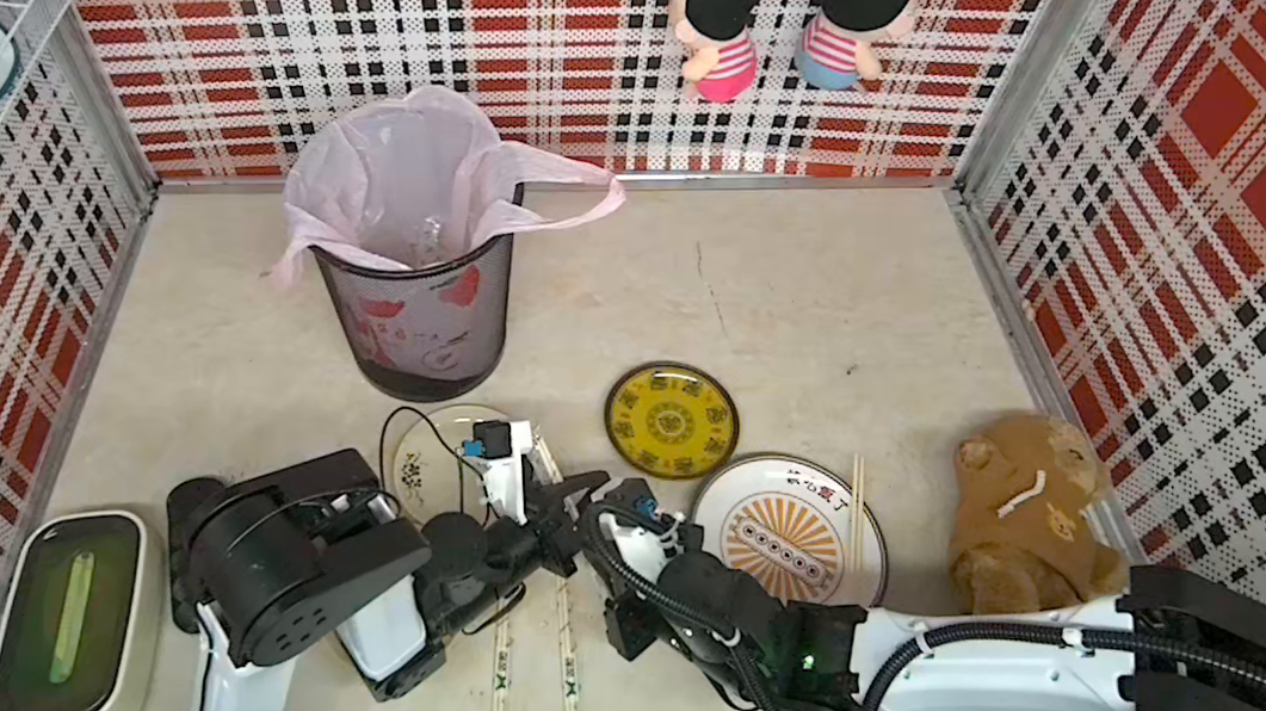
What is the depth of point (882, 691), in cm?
56.3
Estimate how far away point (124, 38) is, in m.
1.094
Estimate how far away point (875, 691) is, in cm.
56.5
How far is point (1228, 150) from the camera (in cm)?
82.8
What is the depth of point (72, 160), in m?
1.107
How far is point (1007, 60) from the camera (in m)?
1.123
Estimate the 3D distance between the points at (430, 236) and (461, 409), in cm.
20.8
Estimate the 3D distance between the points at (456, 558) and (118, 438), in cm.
50.7
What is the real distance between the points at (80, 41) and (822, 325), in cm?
97.7
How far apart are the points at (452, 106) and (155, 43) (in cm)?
44.5
